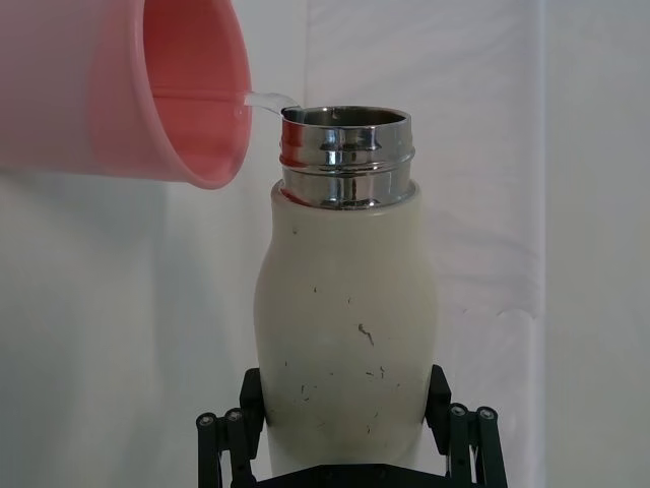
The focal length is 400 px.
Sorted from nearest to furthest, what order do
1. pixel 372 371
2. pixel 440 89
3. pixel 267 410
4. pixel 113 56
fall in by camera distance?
pixel 113 56 < pixel 372 371 < pixel 267 410 < pixel 440 89

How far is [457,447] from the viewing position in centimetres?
13.8

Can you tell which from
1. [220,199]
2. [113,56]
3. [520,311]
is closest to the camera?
[113,56]

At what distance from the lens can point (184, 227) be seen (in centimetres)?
25.4

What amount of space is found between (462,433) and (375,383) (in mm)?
40

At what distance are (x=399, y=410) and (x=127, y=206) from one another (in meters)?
0.163

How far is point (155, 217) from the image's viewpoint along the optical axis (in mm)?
226

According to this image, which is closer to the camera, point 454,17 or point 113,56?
point 113,56

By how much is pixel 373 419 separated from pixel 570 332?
0.466 metres

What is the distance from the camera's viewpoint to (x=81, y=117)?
10.1 cm

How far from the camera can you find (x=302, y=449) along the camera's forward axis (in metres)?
0.145

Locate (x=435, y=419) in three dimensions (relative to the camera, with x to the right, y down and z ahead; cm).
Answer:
(4.0, 6.4, 15.0)

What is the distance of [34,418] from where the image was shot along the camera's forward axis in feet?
0.501

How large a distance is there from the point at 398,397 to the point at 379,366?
0.059ft

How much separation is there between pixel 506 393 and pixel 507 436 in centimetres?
4.6

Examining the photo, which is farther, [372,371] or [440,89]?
[440,89]

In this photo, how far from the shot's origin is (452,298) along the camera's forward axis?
1.525ft

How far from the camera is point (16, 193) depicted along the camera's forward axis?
145 mm

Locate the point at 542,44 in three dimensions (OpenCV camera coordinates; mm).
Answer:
(254, -245, 470)

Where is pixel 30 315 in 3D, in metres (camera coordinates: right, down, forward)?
(-0.113, 0.025, 0.151)

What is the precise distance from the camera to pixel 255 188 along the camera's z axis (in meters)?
0.371

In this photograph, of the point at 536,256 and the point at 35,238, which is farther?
the point at 536,256

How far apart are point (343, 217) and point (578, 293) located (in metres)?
0.502
